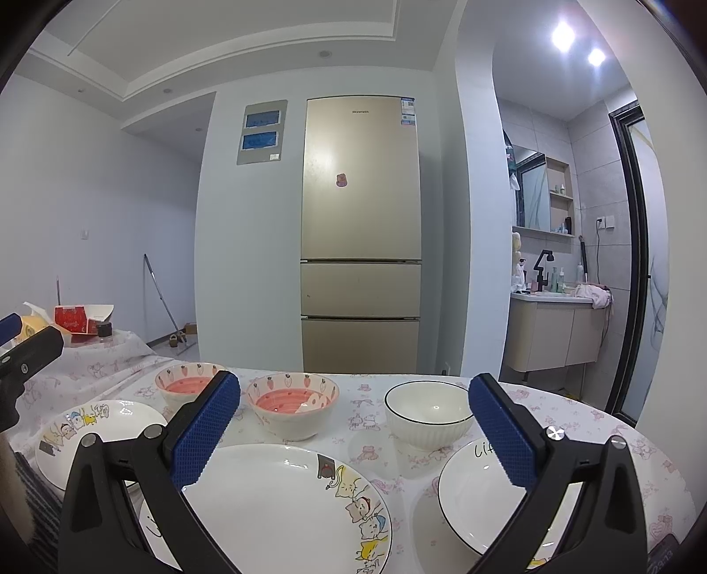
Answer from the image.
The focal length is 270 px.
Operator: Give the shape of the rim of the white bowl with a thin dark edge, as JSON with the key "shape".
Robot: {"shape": "round"}
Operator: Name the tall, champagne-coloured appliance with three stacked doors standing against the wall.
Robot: A refrigerator
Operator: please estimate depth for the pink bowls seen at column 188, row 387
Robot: Roughly 0.361 m
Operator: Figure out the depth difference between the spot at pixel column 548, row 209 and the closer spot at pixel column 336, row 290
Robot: Roughly 0.338 m
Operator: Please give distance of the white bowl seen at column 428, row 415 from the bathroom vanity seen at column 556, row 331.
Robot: Roughly 1.329 m
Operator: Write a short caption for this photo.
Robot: Plates and bowls on a floral tablecloth
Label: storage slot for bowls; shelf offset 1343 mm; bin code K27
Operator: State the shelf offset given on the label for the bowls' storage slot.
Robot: 1343 mm
